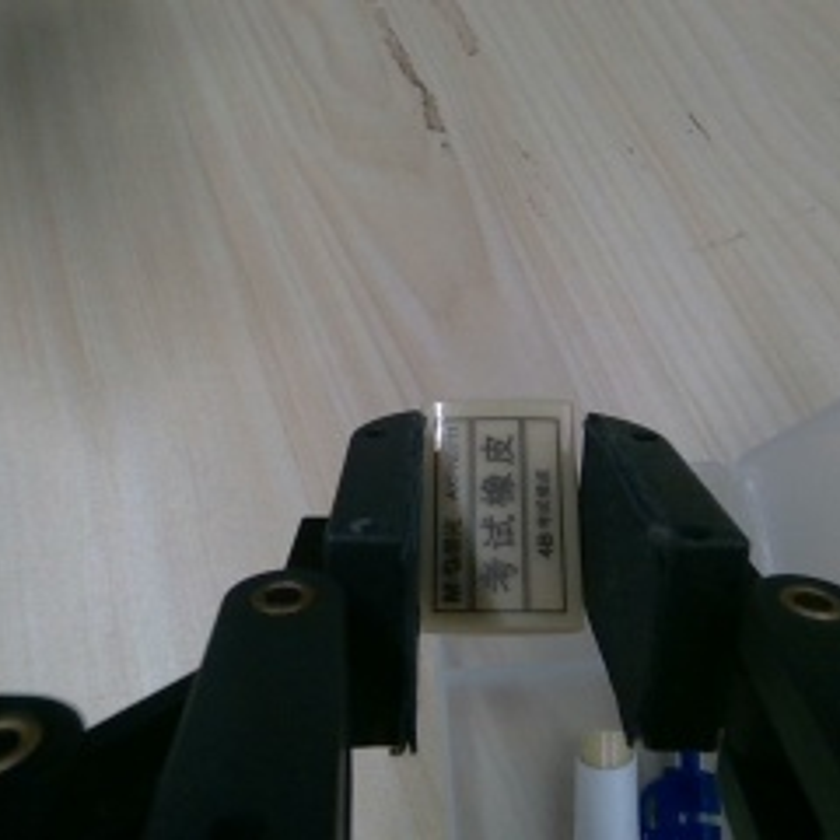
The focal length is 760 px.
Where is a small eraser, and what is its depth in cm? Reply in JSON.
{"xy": [502, 544], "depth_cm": 9.5}
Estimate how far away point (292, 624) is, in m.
0.065
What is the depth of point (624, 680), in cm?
7.9
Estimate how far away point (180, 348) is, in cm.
20.6
